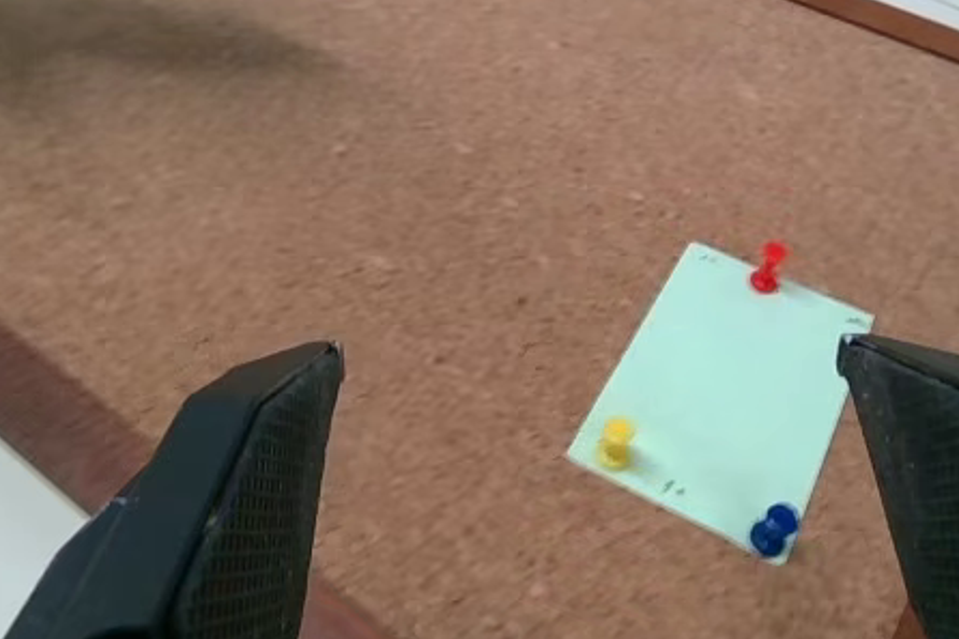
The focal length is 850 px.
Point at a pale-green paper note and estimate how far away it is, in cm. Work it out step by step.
Position in the image: (723, 392)
Opposite edges: (634, 333), (832, 432)
Size in pixels = √((832 - 634)² + (432 - 333)²) = 221 px
True size ≈ 5.1 cm
Depth = focal length · true size / size in pixels = 850 · 5.1 / 221 = 19.6 cm
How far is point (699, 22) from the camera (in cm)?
30.1
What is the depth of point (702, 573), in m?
0.171
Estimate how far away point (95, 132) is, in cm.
25.1
